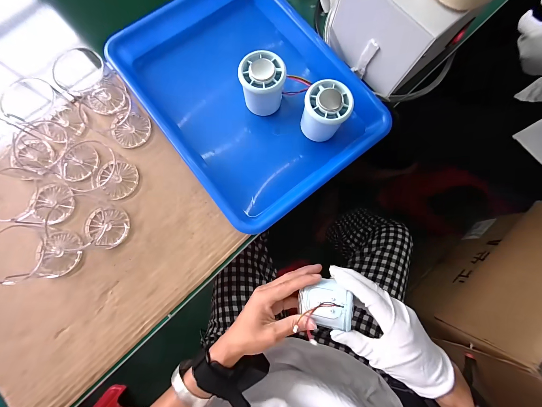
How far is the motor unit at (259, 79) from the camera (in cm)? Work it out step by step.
Edges: (262, 50), (262, 116)
Actual span ≈ 8.7 cm
Span in the image = 116 - 50 = 66 px
Focal length ≈ 230 px
Distance from the camera = focal length × actual span / span in the image = 230 × 8.7 / 66 = 30.3 cm
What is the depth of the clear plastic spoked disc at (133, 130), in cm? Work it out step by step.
Edges: (110, 130), (151, 130)
Actual span ≈ 5.6 cm
Span in the image = 151 - 110 = 41 px
Distance from the camera = focal length × actual span / span in the image = 230 × 5.6 / 41 = 31.4 cm
